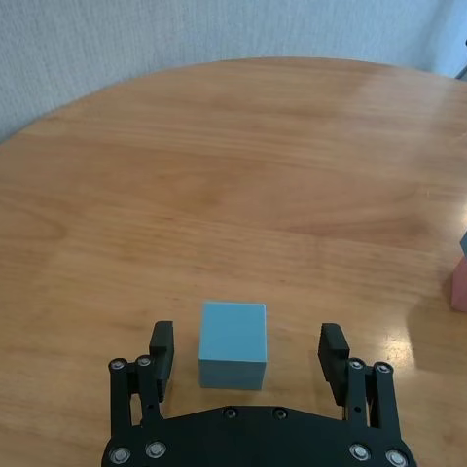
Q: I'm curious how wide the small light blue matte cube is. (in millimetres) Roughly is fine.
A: Maybe 30 mm.
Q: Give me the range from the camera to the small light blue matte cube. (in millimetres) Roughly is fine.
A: Roughly 169 mm.
